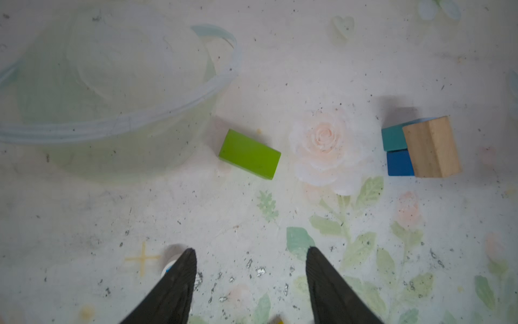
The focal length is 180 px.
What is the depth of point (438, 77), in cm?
28.4
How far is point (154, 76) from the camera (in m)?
0.206
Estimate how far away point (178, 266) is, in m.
0.078
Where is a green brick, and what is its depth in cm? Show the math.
Location: (243, 152)
Edge pixels: (223, 143), (276, 166)
Size in the image = sqrt((276 - 223)^2 + (166 - 143)^2) = 58 px
True size: about 6.0 cm
Distance from the camera = focal length * true size / size in the image = 180 * 6.0 / 58 = 18.6 cm
